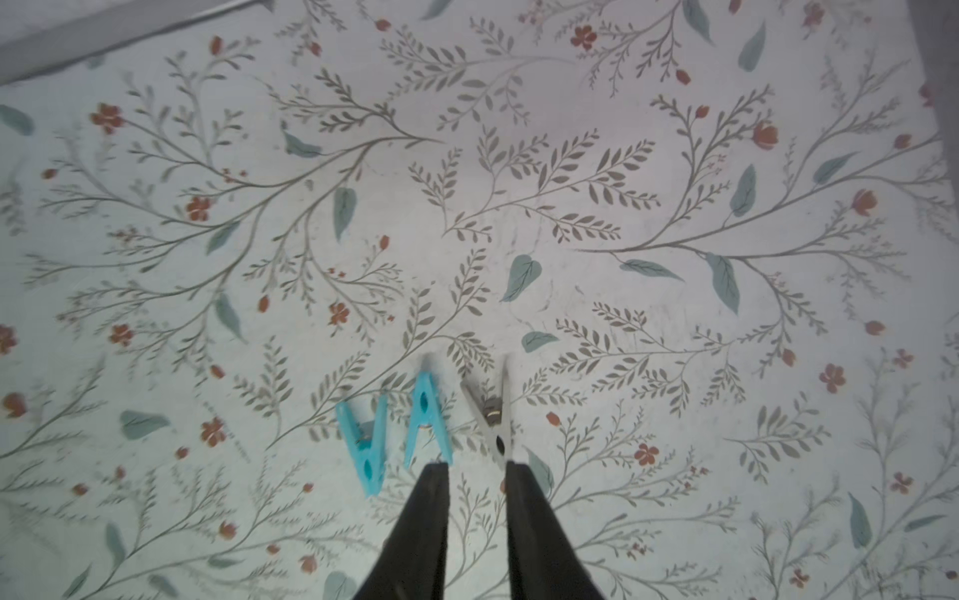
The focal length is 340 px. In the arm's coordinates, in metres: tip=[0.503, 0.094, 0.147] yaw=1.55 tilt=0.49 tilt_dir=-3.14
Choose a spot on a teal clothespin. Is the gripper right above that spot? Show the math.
Teal clothespin: at (367, 448)
Spot straight below the gripper: (479, 383)
Error right in the image ≈ -0.069 m
Error up in the image ≈ -0.036 m
Image right, in the arm's axes = (cos(yaw), sin(yaw)) = (cos(1.55), sin(1.55)) = (0.021, 1.000)
Image up, in the arm's axes = (-sin(yaw), cos(yaw)) = (-1.000, 0.021)
Move = error right × image right + error up × image up = -0.069 × (0.021, 1.000) + (-0.036) × (-1.000, 0.021) = (0.035, -0.070) m
Goal = tip + move = (0.503, 0.094) + (0.035, -0.070) = (0.538, 0.024) m
Distance to move = √(0.035² + (-0.070)²) = 0.078 m
Lined up (within 0.02 m)? 0.078 ≥ 0.02, so no
